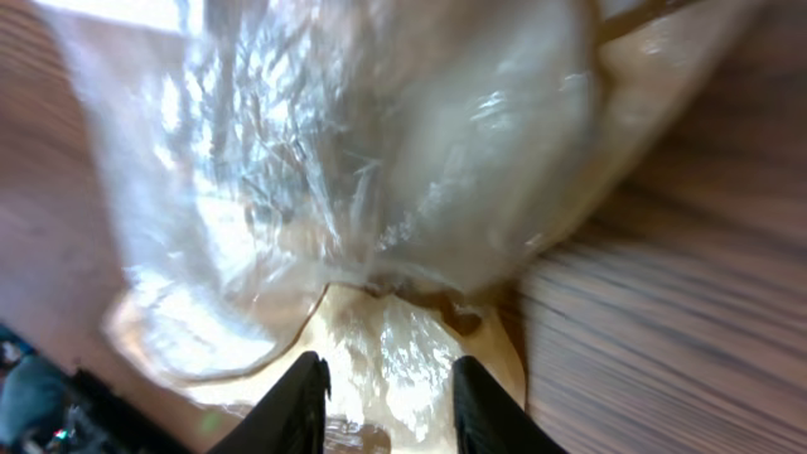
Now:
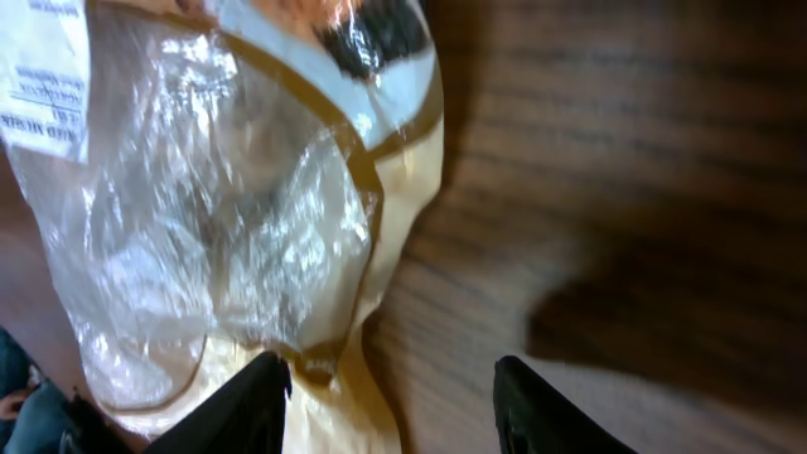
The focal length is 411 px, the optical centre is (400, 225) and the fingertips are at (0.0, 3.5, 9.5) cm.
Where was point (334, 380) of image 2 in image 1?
[483, 326]
